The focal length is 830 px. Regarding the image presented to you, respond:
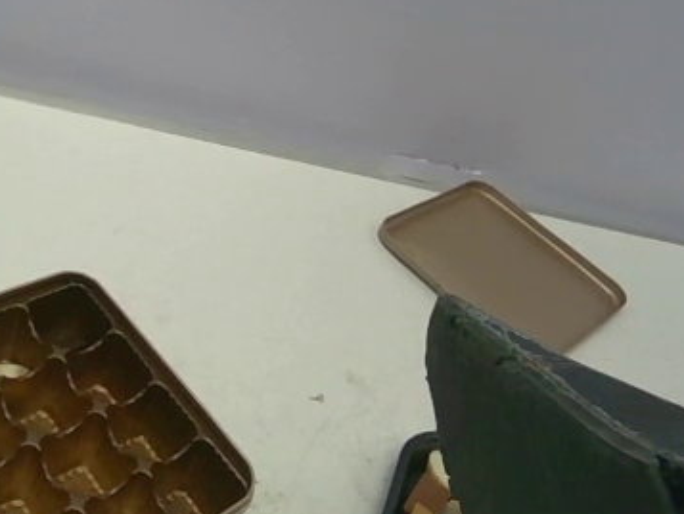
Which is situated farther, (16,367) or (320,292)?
(320,292)

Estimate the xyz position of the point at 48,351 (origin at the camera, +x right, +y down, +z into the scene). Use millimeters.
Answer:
(-174, 57, 474)

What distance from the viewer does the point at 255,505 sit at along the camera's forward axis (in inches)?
20.00

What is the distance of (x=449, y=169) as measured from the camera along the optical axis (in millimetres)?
878

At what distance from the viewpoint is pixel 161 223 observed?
65.7 centimetres

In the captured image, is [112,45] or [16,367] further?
[112,45]

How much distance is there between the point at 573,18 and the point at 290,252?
343 mm

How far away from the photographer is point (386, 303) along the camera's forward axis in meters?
0.70

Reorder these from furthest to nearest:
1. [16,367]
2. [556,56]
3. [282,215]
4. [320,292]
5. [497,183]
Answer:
[497,183] > [556,56] > [282,215] > [320,292] > [16,367]

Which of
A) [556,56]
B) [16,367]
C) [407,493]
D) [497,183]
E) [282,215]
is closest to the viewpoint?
[16,367]

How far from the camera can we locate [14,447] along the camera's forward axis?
1.412ft

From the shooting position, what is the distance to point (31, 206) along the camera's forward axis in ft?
2.00

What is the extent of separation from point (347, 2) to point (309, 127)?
13.5cm

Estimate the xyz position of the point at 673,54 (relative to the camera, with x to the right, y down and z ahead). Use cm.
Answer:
(30.8, -19.2, 83.5)

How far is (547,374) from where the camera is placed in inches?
4.22

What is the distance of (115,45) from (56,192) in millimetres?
168

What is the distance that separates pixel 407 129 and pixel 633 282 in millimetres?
266

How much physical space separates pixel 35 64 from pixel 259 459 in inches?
16.58

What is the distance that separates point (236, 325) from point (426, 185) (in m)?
0.32

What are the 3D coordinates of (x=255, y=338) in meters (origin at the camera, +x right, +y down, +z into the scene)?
(-0.064, 0.059, 0.608)

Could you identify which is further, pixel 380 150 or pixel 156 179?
pixel 380 150

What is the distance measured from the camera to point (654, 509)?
0.260 ft

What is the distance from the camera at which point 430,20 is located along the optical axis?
0.76 metres
